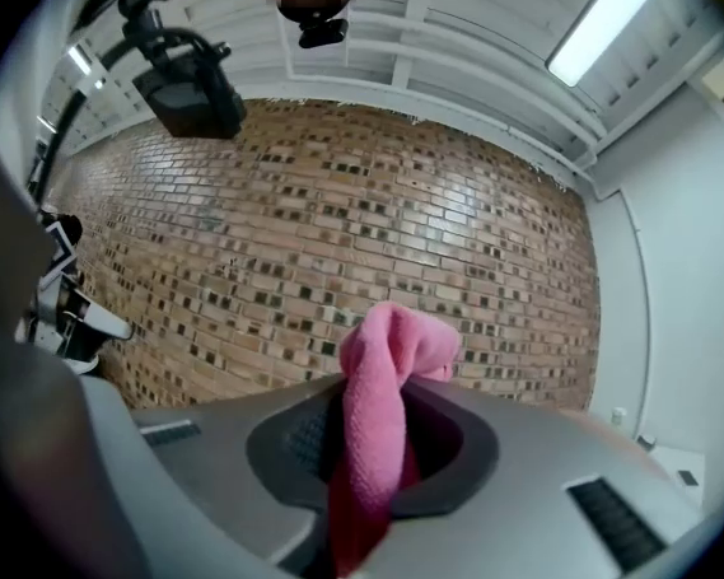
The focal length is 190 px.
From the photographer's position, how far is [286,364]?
0.694m

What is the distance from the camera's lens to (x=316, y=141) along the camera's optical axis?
83.1cm

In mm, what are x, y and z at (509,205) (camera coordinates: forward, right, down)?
(829, 816, -457)

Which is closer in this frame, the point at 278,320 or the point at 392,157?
the point at 278,320

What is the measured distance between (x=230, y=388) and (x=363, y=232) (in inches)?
33.49

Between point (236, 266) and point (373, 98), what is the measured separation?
1268mm

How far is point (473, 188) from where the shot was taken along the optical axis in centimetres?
82.8

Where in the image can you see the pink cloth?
(379, 397)

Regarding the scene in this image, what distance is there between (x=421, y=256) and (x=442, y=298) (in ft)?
0.634

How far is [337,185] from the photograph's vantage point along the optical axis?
2.606ft

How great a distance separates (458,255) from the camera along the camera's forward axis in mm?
772

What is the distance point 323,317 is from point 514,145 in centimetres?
164.2

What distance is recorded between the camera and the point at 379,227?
774 mm

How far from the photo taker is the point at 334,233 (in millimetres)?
762

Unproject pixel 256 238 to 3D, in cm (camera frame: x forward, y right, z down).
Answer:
(75.0, -45.2, -21.0)

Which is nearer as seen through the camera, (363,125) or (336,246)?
(336,246)

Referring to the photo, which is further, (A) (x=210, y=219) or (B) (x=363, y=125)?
(B) (x=363, y=125)

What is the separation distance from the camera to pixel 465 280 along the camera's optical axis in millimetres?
757
